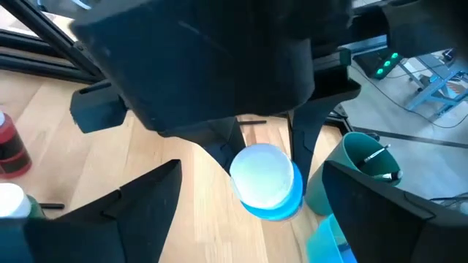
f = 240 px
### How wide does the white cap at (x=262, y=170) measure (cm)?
2.5

